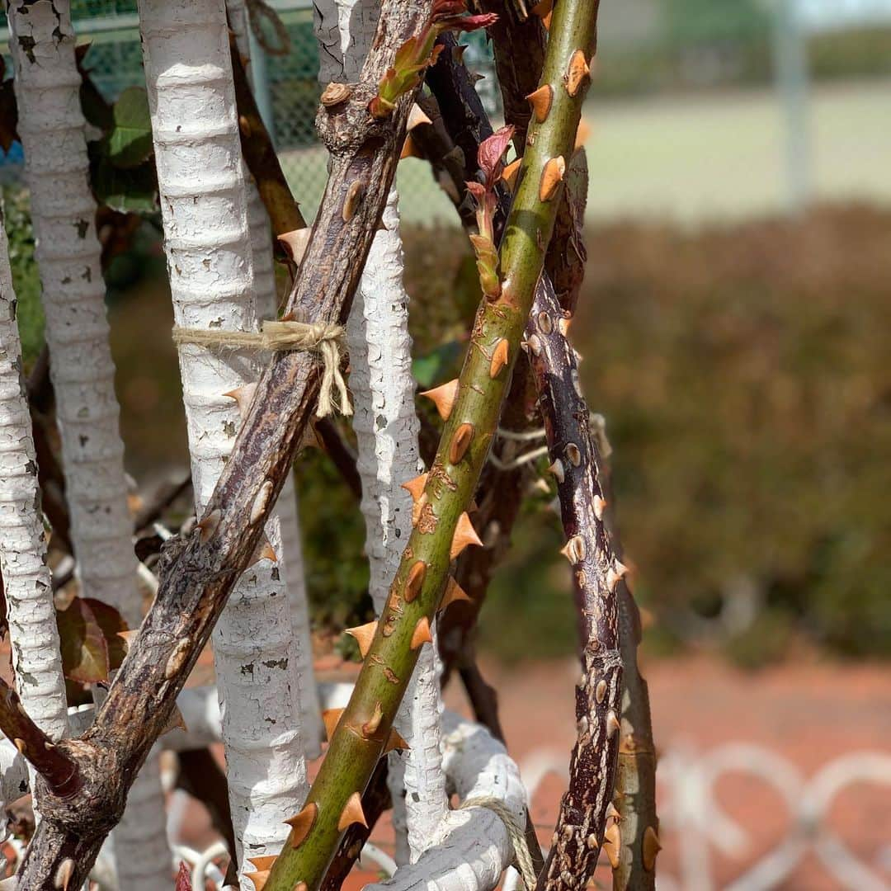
the knotted twine at pixel x=285, y=341 vs the green leaf at pixel x=82, y=643 nearer: knotted twine
farther one between point x=574, y=53 and point x=459, y=626: point x=459, y=626
viewer distance to point x=384, y=83 (m): 0.448
point x=450, y=7 distance from lens (m): 0.451
spatial distance the knotted twine at pixel x=285, y=341 to the green leaf at pixel x=82, y=643 (m): 0.144
